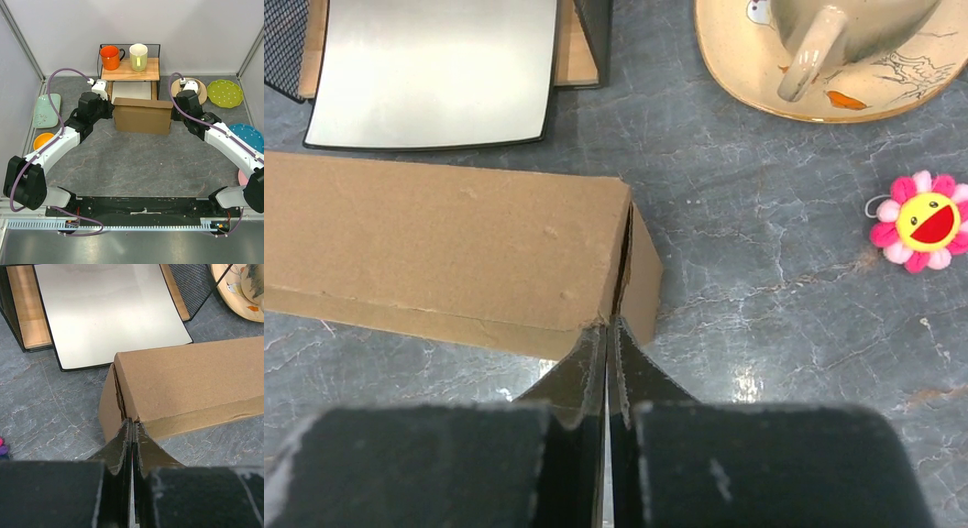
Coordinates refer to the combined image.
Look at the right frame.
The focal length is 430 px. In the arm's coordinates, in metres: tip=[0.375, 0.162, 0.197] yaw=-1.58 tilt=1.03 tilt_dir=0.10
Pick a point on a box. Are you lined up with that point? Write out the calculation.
Box: at (441, 247)
Going straight down, the gripper lands at: (652, 329)
Error right in the picture ≈ -0.065 m
Error up in the picture ≈ 0.030 m
Picture right, in the arm's axes = (cos(yaw), sin(yaw)) = (cos(-1.58), sin(-1.58)) = (-0.009, -1.000)
Picture up, in the arm's axes = (-sin(yaw), cos(yaw)) = (1.000, -0.009)
Move = error right × picture right + error up × picture up = -0.065 × (-0.009, -1.000) + 0.030 × (1.000, -0.009) = (0.031, 0.065) m
Target = tip + move = (0.375, 0.162) + (0.031, 0.065) = (0.406, 0.227) m
Distance to move = √(0.031² + 0.065²) = 0.072 m
Lined up (within 0.02 m)? 0.072 ≥ 0.02, so no
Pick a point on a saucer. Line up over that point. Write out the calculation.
Saucer: at (888, 91)
Going straight down, the gripper lands at: (652, 329)
Error right in the picture ≈ 0.171 m
Error up in the picture ≈ 0.166 m
Picture right, in the arm's axes = (cos(yaw), sin(yaw)) = (cos(-1.58), sin(-1.58)) = (-0.009, -1.000)
Picture up, in the arm's axes = (-sin(yaw), cos(yaw)) = (1.000, -0.009)
Move = error right × picture right + error up × picture up = 0.171 × (-0.009, -1.000) + 0.166 × (1.000, -0.009) = (0.164, -0.172) m
Target = tip + move = (0.375, 0.162) + (0.164, -0.172) = (0.539, -0.010) m
Distance to move = √(0.164² + (-0.172)²) = 0.238 m
Lined up already (within 0.02 m)? 0.238 ≥ 0.02, so no
